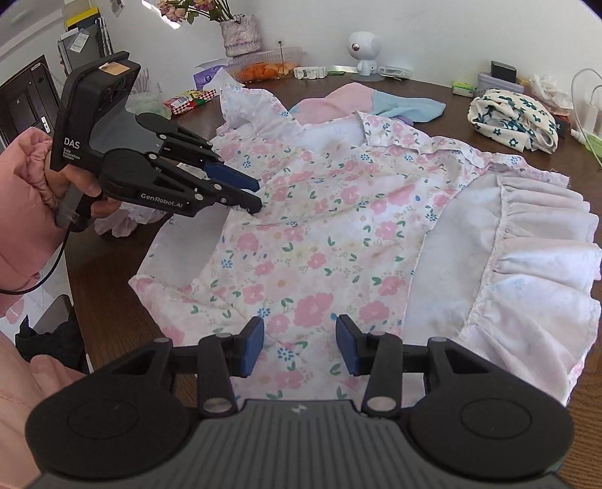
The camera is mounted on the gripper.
I need to know if the surface at (x=180, y=366) is closer than 0.04 meters to the camera.
Answer:
no
The surface at (x=497, y=151) vs the surface at (x=521, y=208): is the first one nearer the camera?
Answer:
no
At what distance from the camera does the surface at (x=421, y=214) appear in meters?
Answer:
approximately 0.212 meters
